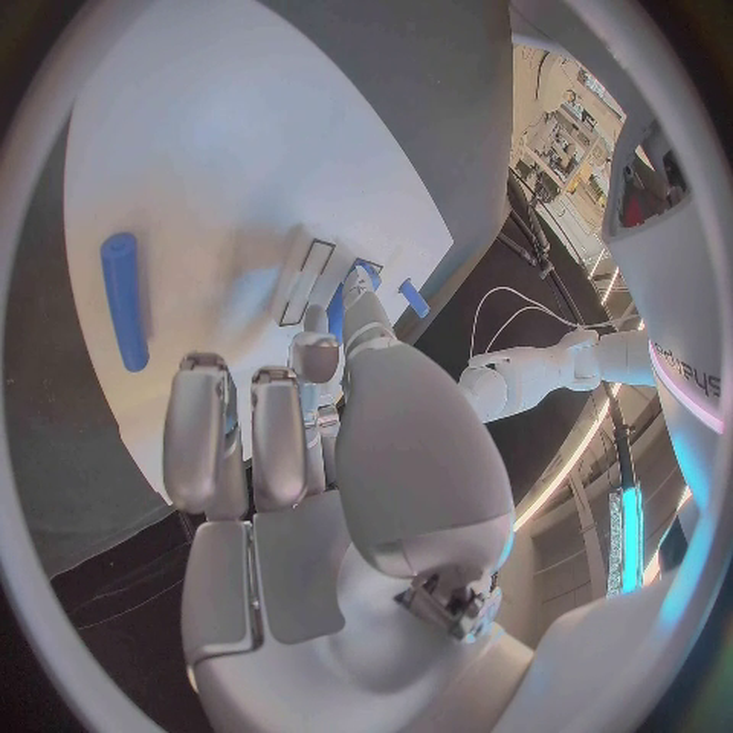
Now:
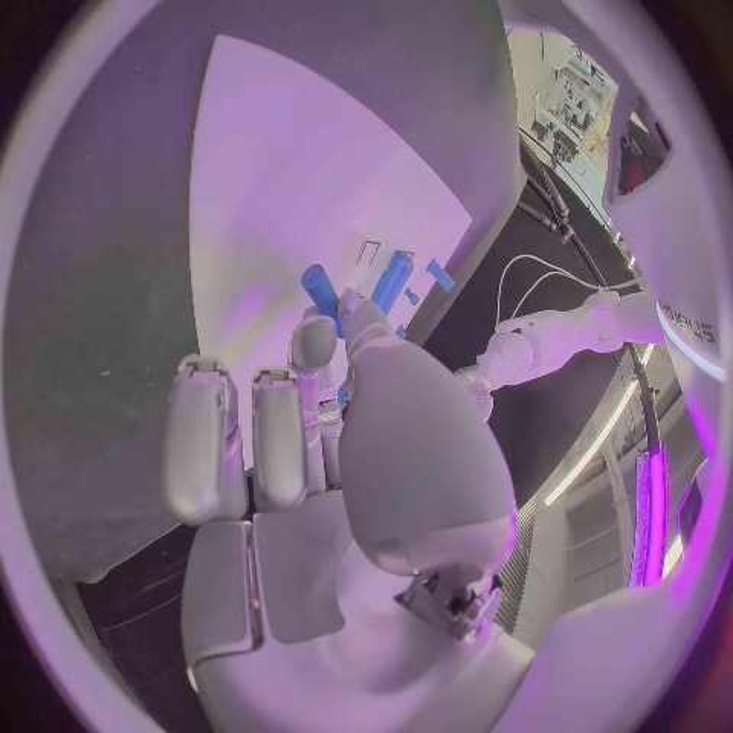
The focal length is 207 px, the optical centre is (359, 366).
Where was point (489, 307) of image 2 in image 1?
[463, 339]
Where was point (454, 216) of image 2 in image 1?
[435, 234]
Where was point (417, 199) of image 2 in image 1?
[391, 198]
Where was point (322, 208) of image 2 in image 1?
[249, 181]
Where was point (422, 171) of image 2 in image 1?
[399, 163]
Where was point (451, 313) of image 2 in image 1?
[423, 341]
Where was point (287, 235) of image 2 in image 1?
[196, 216]
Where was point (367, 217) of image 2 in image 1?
[319, 207]
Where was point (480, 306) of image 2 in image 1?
[453, 336]
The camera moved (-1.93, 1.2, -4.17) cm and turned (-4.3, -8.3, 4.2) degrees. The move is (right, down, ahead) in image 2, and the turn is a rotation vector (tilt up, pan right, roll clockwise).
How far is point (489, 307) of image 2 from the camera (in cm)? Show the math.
In image 1: (463, 339)
Lens distortion: too large to triangulate
Depth ≈ 65.3 cm
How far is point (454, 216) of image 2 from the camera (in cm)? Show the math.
In image 1: (435, 234)
Lens distortion: too large to triangulate
Depth ≈ 23.7 cm
